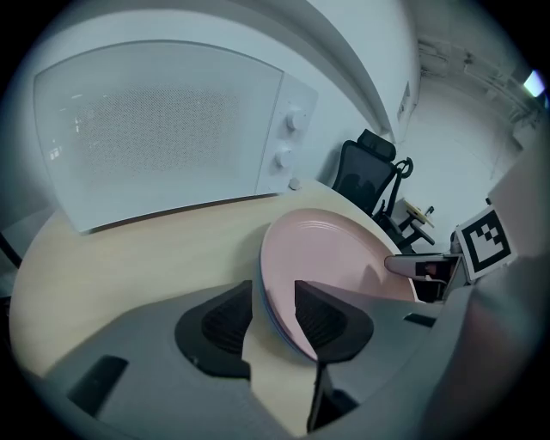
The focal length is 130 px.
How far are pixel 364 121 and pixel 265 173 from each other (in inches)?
57.72

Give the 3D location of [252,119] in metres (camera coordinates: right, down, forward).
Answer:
(-0.034, -0.151, 0.169)

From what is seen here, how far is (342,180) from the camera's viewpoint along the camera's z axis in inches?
38.24

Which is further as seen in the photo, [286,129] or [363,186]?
[363,186]

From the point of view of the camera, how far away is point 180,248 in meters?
0.158

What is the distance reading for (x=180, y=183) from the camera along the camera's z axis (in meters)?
0.170

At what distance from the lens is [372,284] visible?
0.524ft

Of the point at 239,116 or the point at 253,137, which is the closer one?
the point at 239,116

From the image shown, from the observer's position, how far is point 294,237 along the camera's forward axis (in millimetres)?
170

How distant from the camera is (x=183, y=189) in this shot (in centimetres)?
17.8

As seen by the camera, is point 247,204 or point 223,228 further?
point 247,204

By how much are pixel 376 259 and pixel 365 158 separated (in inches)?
40.70

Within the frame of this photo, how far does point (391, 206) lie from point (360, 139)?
596mm

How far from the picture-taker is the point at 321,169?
1.076 meters

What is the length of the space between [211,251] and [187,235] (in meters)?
0.050

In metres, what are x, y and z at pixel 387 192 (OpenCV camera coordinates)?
(1.262, -0.274, 1.169)

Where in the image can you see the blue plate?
[271,316]

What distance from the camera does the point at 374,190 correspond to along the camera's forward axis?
0.927m
